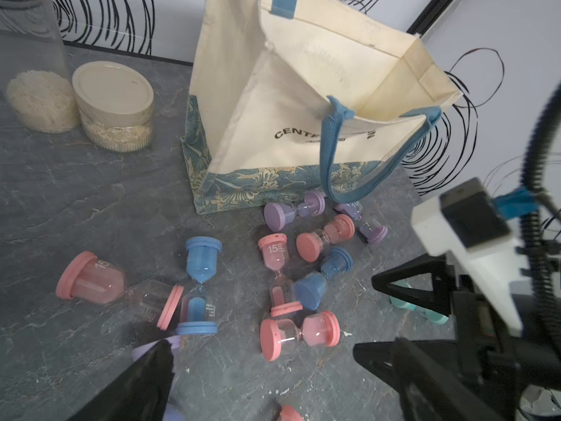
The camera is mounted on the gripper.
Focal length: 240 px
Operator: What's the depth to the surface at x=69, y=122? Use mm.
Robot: 296 millimeters from the camera.
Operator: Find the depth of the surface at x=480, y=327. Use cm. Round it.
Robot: Around 16 centimeters.
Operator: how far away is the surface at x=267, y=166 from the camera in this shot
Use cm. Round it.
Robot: 30 centimeters, roughly.
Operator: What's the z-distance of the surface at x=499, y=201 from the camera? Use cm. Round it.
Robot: It's roughly 15 centimeters from the lens.
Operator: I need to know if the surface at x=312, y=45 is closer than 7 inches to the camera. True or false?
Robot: false
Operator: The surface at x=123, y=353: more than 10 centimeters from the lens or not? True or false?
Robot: true
